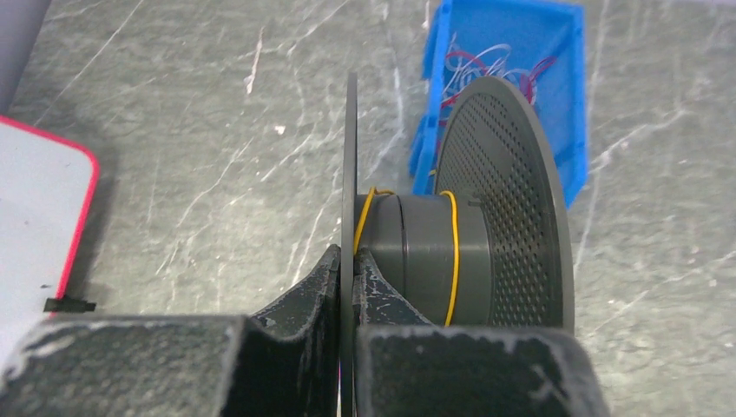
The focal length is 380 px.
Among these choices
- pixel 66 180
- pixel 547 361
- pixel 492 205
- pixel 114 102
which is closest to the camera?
pixel 547 361

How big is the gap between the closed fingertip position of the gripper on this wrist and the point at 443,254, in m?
0.043

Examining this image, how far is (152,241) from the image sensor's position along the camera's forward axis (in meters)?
0.407

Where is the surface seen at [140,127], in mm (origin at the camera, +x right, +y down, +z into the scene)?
(-273, -100, 447)

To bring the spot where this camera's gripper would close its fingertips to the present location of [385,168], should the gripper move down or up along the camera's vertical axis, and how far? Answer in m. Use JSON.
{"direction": "up", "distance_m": 0.067}

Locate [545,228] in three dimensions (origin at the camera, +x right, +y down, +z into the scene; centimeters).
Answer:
(5.9, 0.6, 12.4)

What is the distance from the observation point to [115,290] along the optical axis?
0.390m

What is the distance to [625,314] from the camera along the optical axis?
0.414 meters

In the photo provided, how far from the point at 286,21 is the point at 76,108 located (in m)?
0.283

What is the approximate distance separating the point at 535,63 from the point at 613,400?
14.97 inches

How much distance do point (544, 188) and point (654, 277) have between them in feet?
1.372

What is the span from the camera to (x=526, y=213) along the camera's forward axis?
0.453 feet

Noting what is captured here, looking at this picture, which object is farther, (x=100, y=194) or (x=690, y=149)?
(x=690, y=149)

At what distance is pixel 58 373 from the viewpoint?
0.103ft

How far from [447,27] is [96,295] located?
1.497 feet

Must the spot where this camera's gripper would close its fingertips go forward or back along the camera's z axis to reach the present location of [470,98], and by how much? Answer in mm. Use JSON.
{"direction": "forward", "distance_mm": 40}

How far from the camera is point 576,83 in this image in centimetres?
36.7

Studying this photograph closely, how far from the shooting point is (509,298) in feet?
0.482

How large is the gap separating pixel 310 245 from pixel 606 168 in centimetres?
37.9

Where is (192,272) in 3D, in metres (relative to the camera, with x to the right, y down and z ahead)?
(-0.187, 0.066, 0.400)

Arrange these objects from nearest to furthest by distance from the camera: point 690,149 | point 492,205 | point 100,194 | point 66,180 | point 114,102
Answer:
1. point 492,205
2. point 66,180
3. point 100,194
4. point 114,102
5. point 690,149

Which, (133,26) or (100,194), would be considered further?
(133,26)

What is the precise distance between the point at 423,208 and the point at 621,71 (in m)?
0.509

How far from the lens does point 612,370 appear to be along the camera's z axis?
396 millimetres

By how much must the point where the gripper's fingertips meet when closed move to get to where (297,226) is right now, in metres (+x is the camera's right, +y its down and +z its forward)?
(-0.072, 0.000, 0.273)

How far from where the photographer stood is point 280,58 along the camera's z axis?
487mm
